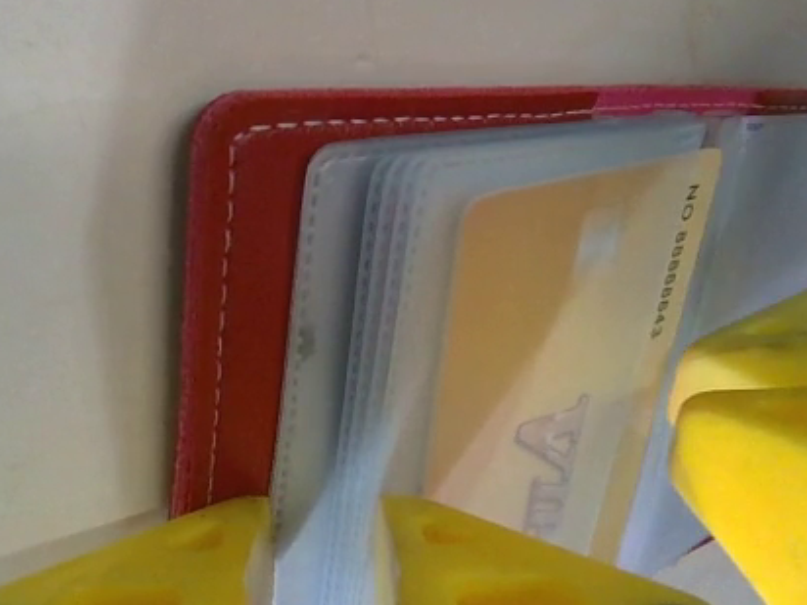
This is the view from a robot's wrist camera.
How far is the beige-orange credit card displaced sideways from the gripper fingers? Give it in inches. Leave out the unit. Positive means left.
-1.3
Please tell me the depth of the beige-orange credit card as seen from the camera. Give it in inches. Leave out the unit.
4.1
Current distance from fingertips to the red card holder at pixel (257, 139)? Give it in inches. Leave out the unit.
2.0
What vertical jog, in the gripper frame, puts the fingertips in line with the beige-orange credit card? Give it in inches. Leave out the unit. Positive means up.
+0.9
